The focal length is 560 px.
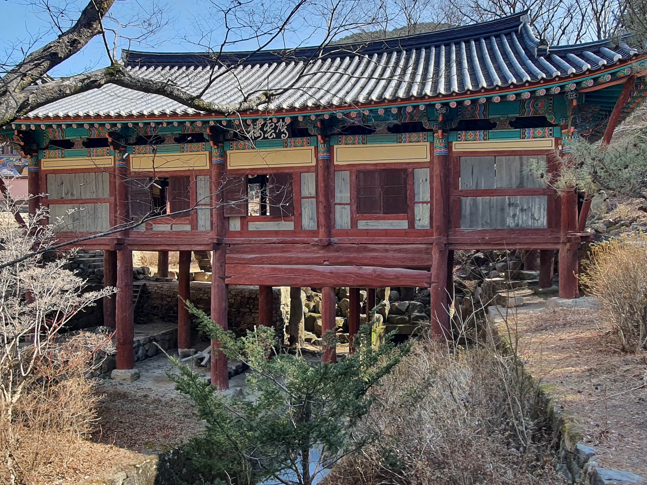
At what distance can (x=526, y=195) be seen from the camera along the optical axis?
8236mm

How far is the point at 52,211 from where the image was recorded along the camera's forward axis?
1008cm

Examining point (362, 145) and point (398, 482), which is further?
point (362, 145)

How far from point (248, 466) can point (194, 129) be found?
594 cm

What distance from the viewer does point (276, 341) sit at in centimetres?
564

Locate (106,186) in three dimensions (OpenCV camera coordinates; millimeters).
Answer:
(-3826, -984, 9905)

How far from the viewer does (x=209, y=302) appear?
13990 millimetres

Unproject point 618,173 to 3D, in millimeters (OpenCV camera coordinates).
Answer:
(2803, -659, 5334)

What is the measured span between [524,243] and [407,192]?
1875 mm

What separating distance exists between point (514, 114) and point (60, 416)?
7.35 metres

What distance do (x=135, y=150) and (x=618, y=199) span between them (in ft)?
47.0

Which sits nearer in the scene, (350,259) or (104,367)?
(350,259)

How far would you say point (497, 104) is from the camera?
8.01 meters

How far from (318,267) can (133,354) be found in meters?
4.80

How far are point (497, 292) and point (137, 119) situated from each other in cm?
621

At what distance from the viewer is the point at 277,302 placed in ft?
46.1

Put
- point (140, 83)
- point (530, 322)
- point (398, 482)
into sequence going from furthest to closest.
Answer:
point (530, 322), point (398, 482), point (140, 83)

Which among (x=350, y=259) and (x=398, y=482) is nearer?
(x=398, y=482)

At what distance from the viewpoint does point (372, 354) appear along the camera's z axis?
491cm

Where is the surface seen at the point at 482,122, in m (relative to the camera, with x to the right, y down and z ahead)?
(2.35, -1.77, 8.28)

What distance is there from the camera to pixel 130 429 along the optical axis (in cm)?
827

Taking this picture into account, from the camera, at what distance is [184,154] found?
376 inches

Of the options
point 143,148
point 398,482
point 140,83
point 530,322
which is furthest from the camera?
point 143,148
